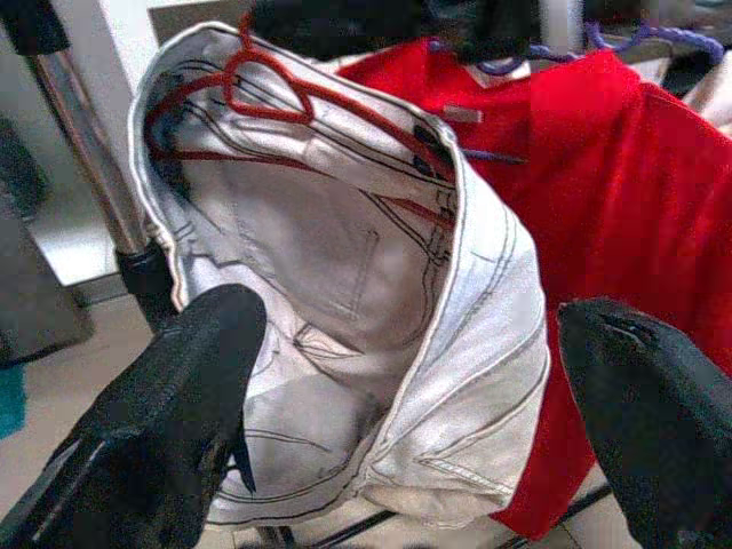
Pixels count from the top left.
Of the garment at (x=378, y=287) and the point at (x=442, y=340), which lies nearer to the camera?
=> The point at (x=442, y=340)
Looking at this photo, what's the depth of the point at (x=239, y=175), in metres?
=> 0.348 m
Guess how far the point at (x=598, y=153) is from the lens. Use metres.
=> 0.335 m
Who's closer to the camera, the point at (x=135, y=366) or the point at (x=685, y=129)?
=> The point at (x=135, y=366)
0.5 m — is the point at (x=461, y=169) closer than that to the camera?
=> Yes
